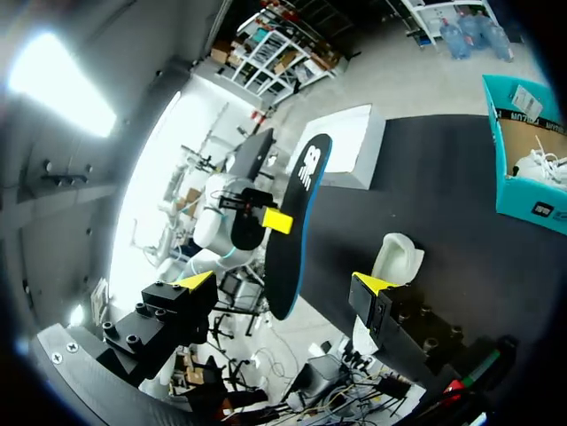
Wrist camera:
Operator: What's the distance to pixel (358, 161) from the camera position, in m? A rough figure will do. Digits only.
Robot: 0.50
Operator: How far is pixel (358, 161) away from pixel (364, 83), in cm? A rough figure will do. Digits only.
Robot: 230
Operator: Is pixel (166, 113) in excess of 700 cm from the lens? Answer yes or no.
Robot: No
